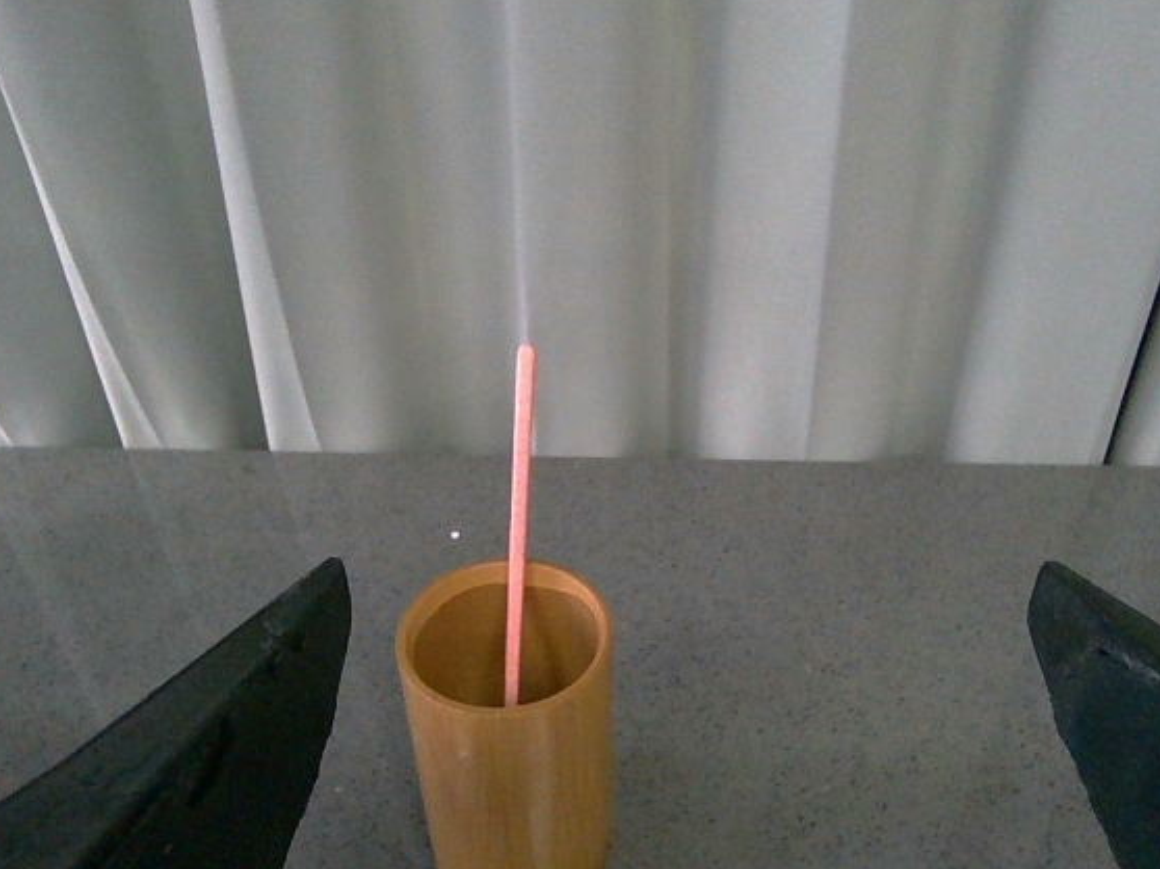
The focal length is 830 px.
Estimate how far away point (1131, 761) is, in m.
0.08
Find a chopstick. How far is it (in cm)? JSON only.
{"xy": [516, 512], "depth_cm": 33.6}
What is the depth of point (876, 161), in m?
0.52
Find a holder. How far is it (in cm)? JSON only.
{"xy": [508, 728], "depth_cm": 28.2}
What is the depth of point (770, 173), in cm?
52.8
